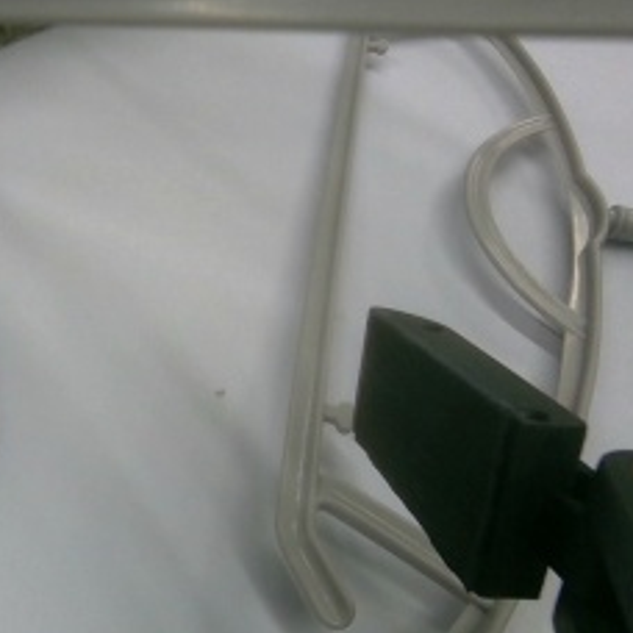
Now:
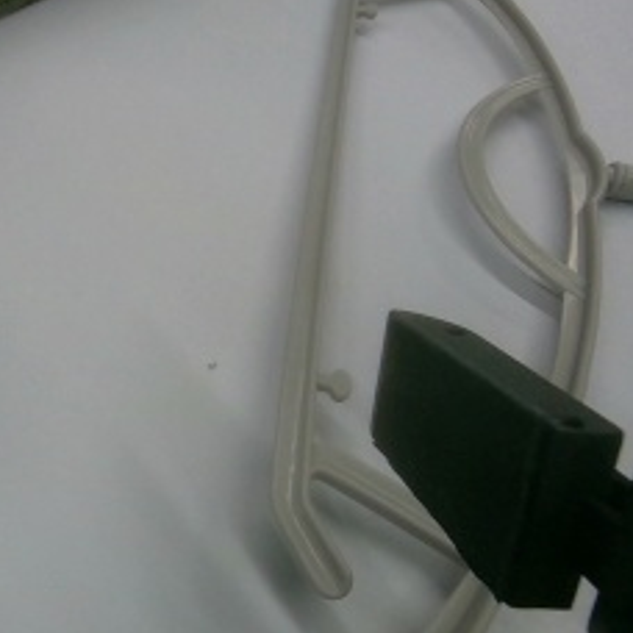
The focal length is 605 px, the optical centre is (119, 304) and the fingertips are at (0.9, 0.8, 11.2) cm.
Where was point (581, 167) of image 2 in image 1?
[584, 209]
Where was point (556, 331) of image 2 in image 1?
[556, 369]
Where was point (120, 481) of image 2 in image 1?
[129, 502]
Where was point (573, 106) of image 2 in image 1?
[576, 148]
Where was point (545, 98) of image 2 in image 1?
[550, 139]
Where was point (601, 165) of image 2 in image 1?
[603, 207]
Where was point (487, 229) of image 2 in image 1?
[491, 266]
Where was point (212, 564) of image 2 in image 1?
[217, 591]
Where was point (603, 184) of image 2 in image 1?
[605, 226]
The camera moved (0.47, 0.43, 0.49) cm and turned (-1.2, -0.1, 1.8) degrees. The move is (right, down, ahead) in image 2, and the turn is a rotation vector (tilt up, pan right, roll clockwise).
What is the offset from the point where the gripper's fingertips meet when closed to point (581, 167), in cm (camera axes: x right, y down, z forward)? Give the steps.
Same point in image 1: (584, 209)
Lens distortion: small
With the camera's turn undone = (584, 209) rotated by (1.2, 0.1, -1.8) degrees = (584, 181)
Shift in y = 181 − 167 = 14 px
Pixels from centre = 181 − 304 = -123 px
Depth = (focal length × move down − pixels from centre × move ahead) ÷ shift = (605 × 0.43 − (-123) × 0.49) ÷ 14 = (260.15 − (-60.27)) ÷ 14 = 320.42 ÷ 14 = 22.9 cm
Right of the camera ≈ 17.7 cm
Down from the camera ≈ -5.2 cm
Offset = (right, down, depth) − fingertips = (17.7, -5.2, 22.9) − (0.9, 0.8, 11.2) = (16.8, -6.0, 11.7) cm
Between the fingers? no
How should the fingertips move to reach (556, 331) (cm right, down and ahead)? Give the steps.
Same point in image 1: (556, 369)
Lens distortion: small
With the camera's turn undone = (556, 369) rotated by (1.2, 0.1, -1.8) degrees = (558, 343)
Shift in y = 343 − 331 = 12 px
Pixels from centre = 343 − 304 = 39 px
Depth = (focal length × move down − pixels from centre × move ahead) ÷ shift = (605 × 0.43 − 39 × 0.49) ÷ 12 = (260.15 − 19.11) ÷ 12 = 241.04 ÷ 12 = 20.1 cm
Right of the camera ≈ 14.7 cm
Down from the camera ≈ 0.9 cm
Offset = (right, down, depth) − fingertips = (14.7, 0.9, 20.1) − (0.9, 0.8, 11.2) = (13.8, 0.1, 8.9) cm
Between the fingers? no
